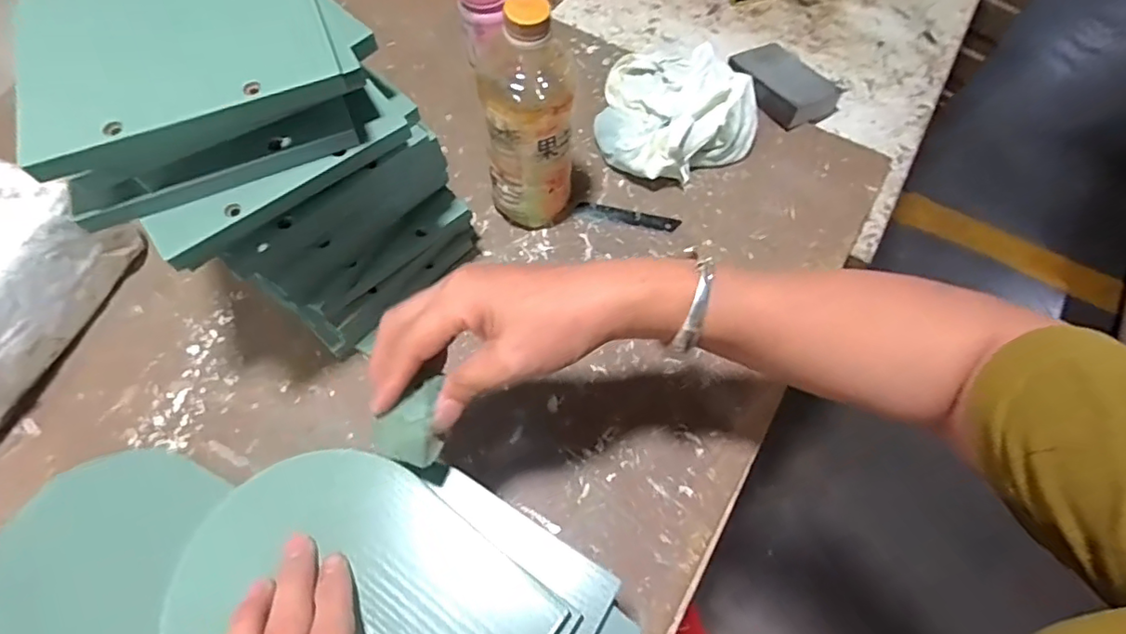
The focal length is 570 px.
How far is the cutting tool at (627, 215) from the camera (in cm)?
54.1
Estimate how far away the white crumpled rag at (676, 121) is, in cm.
56.3
